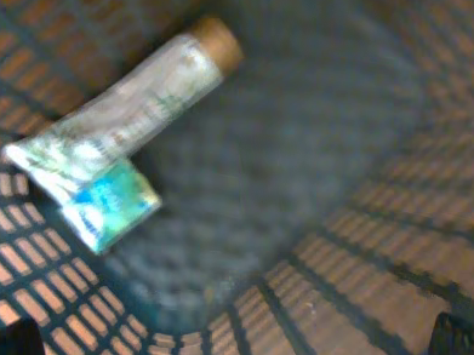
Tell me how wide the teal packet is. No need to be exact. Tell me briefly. The estimated width of the teal packet is 5 cm.
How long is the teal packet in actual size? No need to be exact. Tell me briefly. The estimate for the length of the teal packet is 8 cm.
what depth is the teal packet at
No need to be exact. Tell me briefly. The distance from the camera to the teal packet is 34 cm.
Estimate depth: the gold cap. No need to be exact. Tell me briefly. The gold cap appears at a camera distance of 33 cm.
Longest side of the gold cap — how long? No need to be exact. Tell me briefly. The physical length of the gold cap comes to roughly 5 cm.
